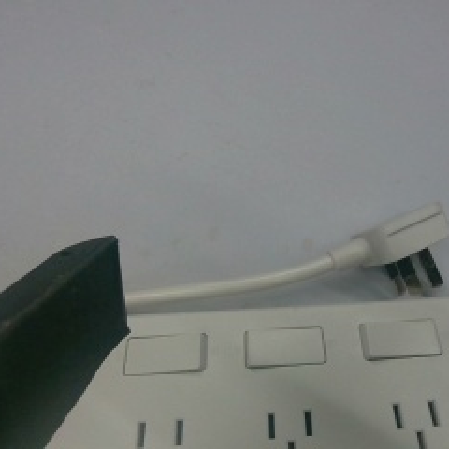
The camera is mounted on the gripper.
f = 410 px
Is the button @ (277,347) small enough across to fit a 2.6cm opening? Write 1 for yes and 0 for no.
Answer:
1
